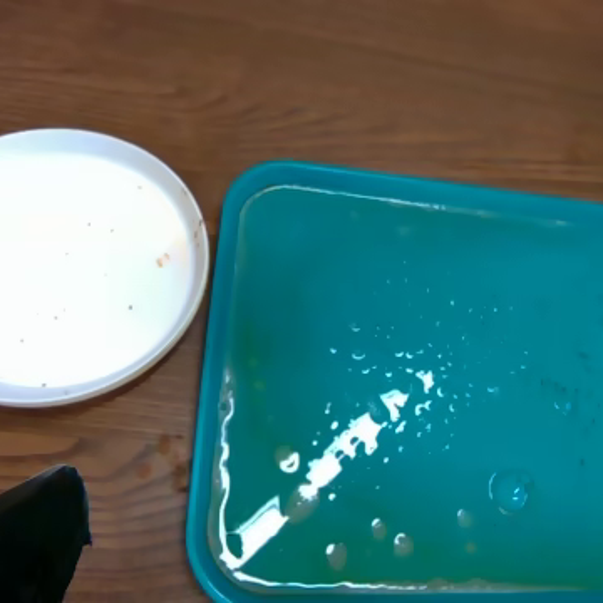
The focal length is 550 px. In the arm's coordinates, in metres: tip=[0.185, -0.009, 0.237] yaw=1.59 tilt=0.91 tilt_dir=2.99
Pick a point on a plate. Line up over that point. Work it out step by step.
Plate: at (37, 260)
Going straight down, the gripper lands at: (251, 537)
Error right in the picture ≈ -0.151 m
Error up in the picture ≈ 0.162 m
Picture right, in the arm's axes = (cos(yaw), sin(yaw)) = (cos(1.59), sin(1.59)) = (-0.019, 1.000)
Picture up, in the arm's axes = (-sin(yaw), cos(yaw)) = (-1.000, -0.019)
Move = error right × picture right + error up × picture up = -0.151 × (-0.019, 1.000) + 0.162 × (-1.000, -0.019) = (-0.159, -0.154) m
Target = tip + move = (0.185, -0.009) + (-0.159, -0.154) = (0.026, -0.163) m
Length of the move = √((-0.159)² + (-0.154)²) = 0.221 m
Already lined up (within 0.02 m)? 0.221 ≥ 0.02, so no
